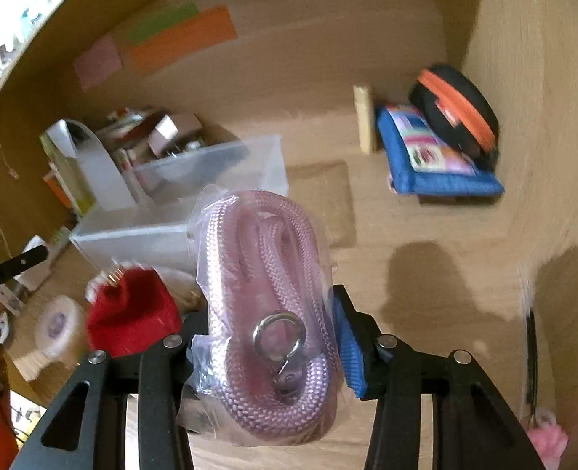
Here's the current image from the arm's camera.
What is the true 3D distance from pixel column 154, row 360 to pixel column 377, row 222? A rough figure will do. 0.25 meters
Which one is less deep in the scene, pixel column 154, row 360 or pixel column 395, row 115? Pixel column 154, row 360
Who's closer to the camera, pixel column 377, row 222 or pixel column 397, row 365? Pixel column 397, row 365
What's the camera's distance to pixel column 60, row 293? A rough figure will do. 0.29 meters
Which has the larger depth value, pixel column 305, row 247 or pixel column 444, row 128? Pixel column 444, row 128
